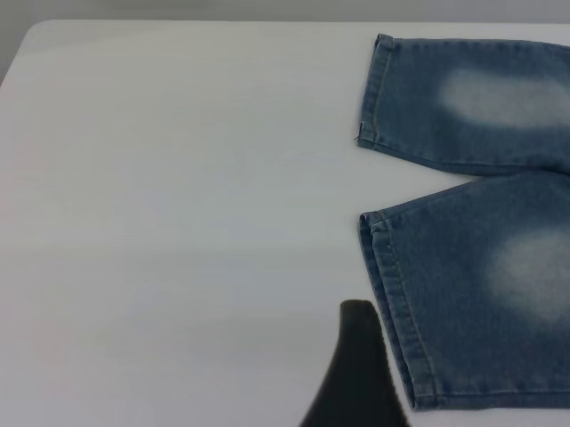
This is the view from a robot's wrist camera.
Question: Depth reading at the point at (462, 224)?
Answer: 19.9 inches

Question: Depth reading at the point at (533, 197)?
Answer: 20.6 inches

Question: Depth reading at the point at (41, 335)?
Answer: 17.9 inches

Question: Depth reading at the point at (412, 109)?
Answer: 24.2 inches

Question: Depth reading at the point at (305, 384)?
Answer: 16.6 inches

Question: Depth reading at the point at (438, 188)?
Answer: 21.4 inches

